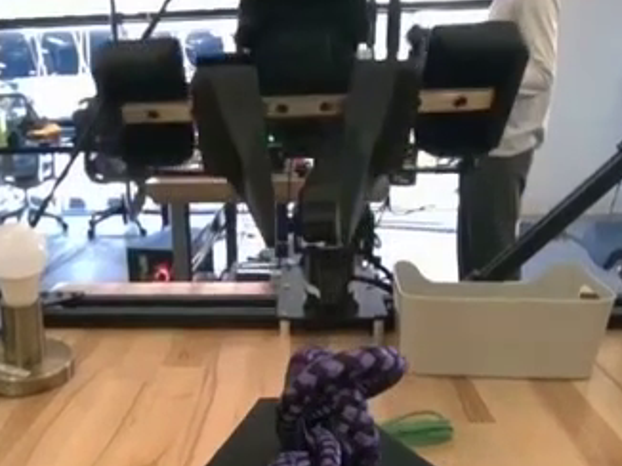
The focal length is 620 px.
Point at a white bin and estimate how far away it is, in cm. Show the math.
Location: (518, 329)
Edge pixels: (398, 318), (606, 323)
Apparent size = √((606 - 398)² + (323 - 318)²) = 208 px
True size ≈ 18.5 cm
Depth = focal length × true size / apparent size = 620 × 18.5 / 208 = 55.1 cm
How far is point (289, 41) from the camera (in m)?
0.27
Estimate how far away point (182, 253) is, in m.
1.93
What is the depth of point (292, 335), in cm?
71.4
